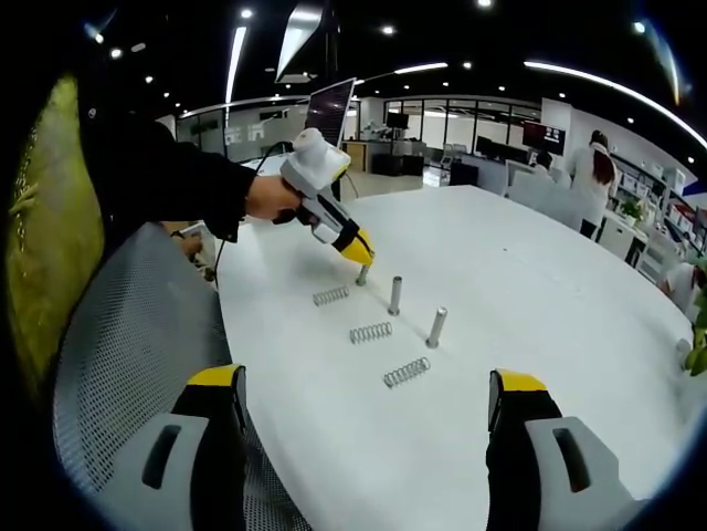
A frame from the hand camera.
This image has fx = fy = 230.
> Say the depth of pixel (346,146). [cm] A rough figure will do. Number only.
476
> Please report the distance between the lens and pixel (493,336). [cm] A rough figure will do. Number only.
28
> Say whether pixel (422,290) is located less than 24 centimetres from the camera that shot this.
no
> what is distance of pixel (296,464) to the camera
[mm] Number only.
151
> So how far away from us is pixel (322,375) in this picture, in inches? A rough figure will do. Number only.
9
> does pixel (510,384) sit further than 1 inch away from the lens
yes
